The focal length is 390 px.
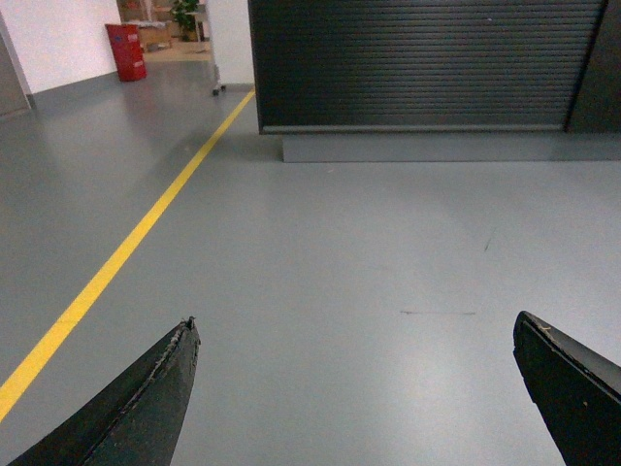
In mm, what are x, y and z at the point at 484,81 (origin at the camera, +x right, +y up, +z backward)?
(680, 662, -1603)

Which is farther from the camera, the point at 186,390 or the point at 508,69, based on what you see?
the point at 508,69

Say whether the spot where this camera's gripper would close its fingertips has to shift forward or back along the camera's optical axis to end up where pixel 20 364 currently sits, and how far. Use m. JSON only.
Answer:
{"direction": "forward", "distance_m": 0.769}

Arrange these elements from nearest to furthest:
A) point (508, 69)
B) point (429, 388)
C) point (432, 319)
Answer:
point (429, 388) < point (432, 319) < point (508, 69)

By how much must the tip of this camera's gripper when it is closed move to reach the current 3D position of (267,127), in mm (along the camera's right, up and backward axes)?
(-244, 534, -1658)

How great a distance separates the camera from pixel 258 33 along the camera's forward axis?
157.6 cm

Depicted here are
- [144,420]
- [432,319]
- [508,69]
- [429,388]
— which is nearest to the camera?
[144,420]

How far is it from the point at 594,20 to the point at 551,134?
18.06 inches

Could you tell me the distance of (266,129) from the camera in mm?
1760

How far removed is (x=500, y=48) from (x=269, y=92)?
95.3 cm

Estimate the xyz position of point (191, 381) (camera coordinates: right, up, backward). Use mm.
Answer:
(-32, -35, -99)

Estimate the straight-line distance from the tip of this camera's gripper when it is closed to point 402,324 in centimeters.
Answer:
89.0

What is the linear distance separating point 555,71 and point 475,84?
0.310 m

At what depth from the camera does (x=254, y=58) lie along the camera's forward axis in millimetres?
1620

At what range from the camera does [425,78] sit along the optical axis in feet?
5.318

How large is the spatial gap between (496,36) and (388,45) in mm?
415

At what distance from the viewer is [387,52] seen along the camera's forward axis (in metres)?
1.579

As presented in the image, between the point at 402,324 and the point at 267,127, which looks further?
the point at 267,127

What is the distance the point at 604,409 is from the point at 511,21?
5.903 ft

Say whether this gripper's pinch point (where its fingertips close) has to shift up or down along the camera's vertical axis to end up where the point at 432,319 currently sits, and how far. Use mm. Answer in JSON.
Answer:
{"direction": "down", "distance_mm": 172}

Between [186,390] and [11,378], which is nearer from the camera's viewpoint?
[186,390]

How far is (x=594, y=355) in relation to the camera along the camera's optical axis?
0.261 ft

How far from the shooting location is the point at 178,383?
0.289ft

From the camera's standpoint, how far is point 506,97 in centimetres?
163.2

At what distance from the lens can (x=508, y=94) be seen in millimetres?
1624

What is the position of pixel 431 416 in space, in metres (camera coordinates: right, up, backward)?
(0.213, -0.334, -0.741)

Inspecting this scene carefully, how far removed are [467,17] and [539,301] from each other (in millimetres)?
1126
